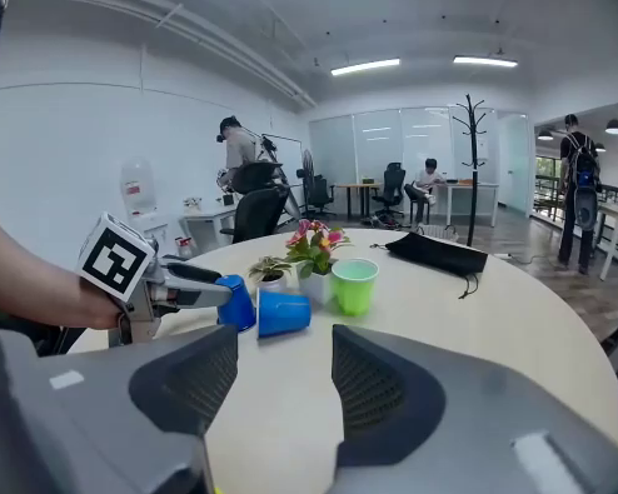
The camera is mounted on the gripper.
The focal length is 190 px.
### Calculate the distance from the black bag at column 440, row 252 to the point at column 315, row 275. I need it in metres.
As the crow flies, the black bag at column 440, row 252 to the point at column 315, row 275 is 0.37 m.

### closer to camera: the point at column 214, row 120 or the point at column 372, row 138?
Of the point at column 214, row 120 and the point at column 372, row 138, the lower depth value goes to the point at column 214, row 120.

### Which of the black bag at column 440, row 252 or the point at column 352, row 339 is the shorter distance from the camera?
Comparing how far the black bag at column 440, row 252 and the point at column 352, row 339 are from the camera, the nearer is the point at column 352, row 339.

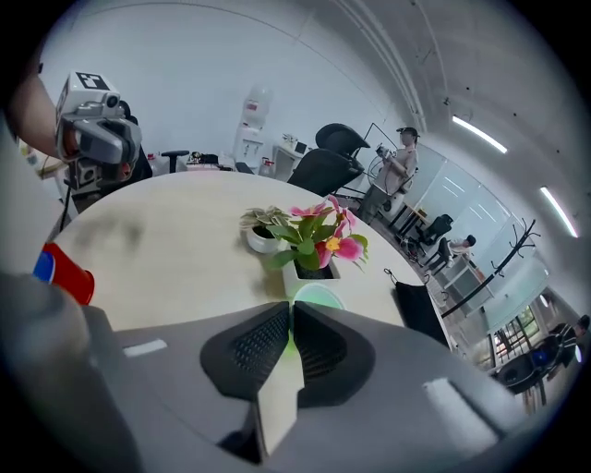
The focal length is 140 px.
### Calculate the distance from the point at column 200, row 303 to the point at column 296, row 148. I need it in metres.
As the crow flies, the point at column 200, row 303 to the point at column 296, row 148 is 1.81 m.

### closer to camera: the point at column 216, row 243 or the point at column 355, row 127?
Of the point at column 216, row 243 and the point at column 355, row 127, the lower depth value goes to the point at column 216, row 243.

### Which of the point at column 373, row 145 or the point at column 200, row 303 is the shorter distance from the camera?
Comparing how far the point at column 373, row 145 and the point at column 200, row 303 are from the camera, the nearer is the point at column 200, row 303.

